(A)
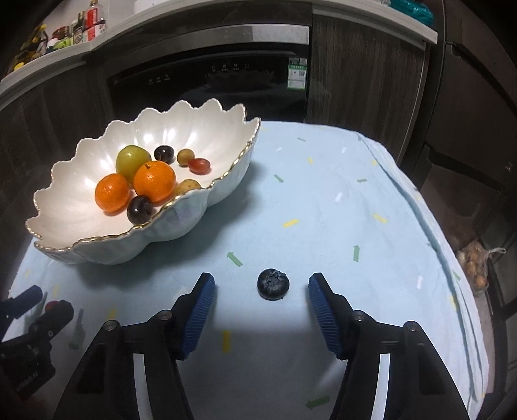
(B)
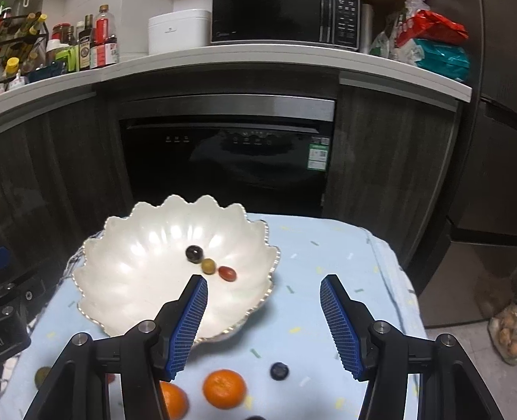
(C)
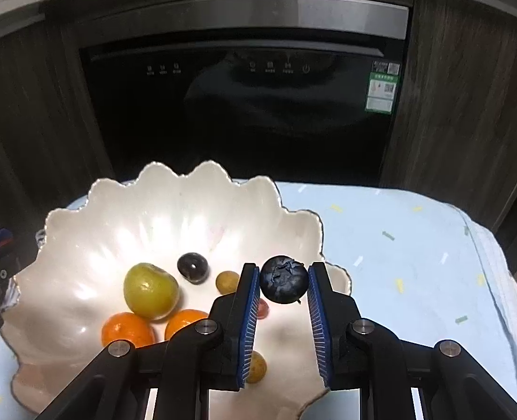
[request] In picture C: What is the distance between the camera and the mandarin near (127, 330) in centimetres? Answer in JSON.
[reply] {"value_cm": 19.0}
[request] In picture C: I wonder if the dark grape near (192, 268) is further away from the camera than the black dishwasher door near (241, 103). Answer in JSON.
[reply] {"value": false}
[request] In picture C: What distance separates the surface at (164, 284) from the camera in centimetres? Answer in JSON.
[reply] {"value_cm": 21.5}
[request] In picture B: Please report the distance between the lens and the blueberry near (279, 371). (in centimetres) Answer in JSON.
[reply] {"value_cm": 21.7}
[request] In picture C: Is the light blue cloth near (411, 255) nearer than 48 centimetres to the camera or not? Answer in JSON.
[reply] {"value": true}
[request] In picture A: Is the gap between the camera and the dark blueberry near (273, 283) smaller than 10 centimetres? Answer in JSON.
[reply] {"value": false}
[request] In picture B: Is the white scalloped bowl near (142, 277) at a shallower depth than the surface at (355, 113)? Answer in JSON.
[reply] {"value": true}
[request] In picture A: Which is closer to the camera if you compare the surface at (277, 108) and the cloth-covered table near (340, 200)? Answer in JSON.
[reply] {"value": "cloth-covered table near (340, 200)"}
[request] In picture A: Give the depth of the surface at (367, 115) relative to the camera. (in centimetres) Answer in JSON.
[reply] {"value_cm": 41.7}
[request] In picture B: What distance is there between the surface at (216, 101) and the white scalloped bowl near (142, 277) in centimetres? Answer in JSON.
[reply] {"value_cm": 41.3}
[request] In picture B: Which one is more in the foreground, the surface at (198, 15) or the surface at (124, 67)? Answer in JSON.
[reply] {"value": "surface at (124, 67)"}
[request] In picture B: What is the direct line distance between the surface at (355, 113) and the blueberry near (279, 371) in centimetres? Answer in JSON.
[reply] {"value_cm": 51.1}
